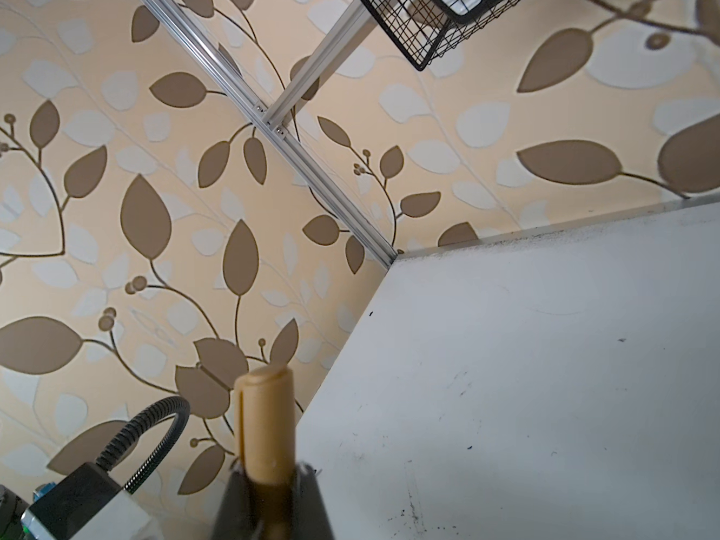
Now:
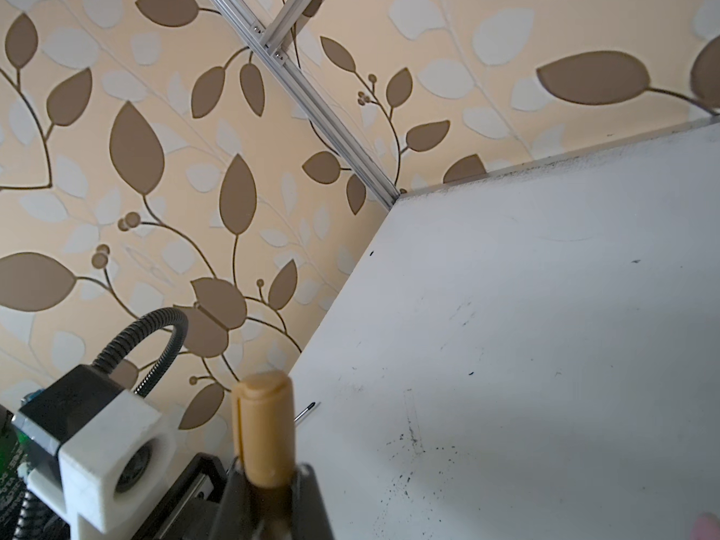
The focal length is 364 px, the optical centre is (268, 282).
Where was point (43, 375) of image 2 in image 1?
[44, 438]
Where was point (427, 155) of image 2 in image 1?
[421, 221]
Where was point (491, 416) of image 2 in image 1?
[491, 495]
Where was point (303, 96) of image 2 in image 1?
[302, 166]
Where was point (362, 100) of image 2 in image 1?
[357, 171]
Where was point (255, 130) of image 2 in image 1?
[257, 197]
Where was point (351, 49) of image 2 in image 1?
[346, 128]
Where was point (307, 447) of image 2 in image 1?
hidden
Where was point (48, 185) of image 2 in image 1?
[61, 252]
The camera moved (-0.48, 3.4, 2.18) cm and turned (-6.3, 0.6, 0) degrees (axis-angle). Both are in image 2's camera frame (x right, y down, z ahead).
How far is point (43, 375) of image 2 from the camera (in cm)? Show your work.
Match in image 1: (44, 438)
Lens distortion: small, but non-square pixels can throw off triangulation
Estimated depth: about 63.5 cm
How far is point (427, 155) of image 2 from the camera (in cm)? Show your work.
Match in image 1: (421, 221)
Lens distortion: small, but non-square pixels can throw off triangulation
Estimated depth: about 73.0 cm
